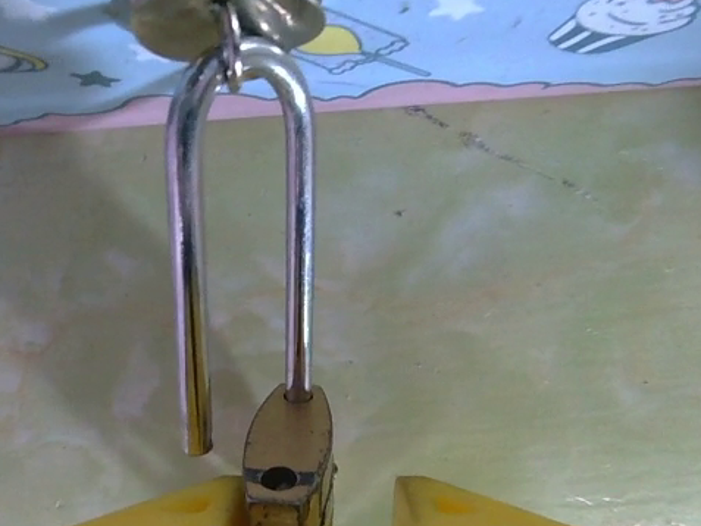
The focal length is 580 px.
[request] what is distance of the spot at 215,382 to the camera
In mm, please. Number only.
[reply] 109
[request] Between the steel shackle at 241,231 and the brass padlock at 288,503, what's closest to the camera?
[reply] brass padlock
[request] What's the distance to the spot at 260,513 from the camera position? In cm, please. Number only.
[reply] 7.4
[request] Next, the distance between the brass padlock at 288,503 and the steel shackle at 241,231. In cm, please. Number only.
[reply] 5.4
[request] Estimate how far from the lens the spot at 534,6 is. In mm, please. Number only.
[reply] 74
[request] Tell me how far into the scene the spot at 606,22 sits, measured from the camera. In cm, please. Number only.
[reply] 8.0
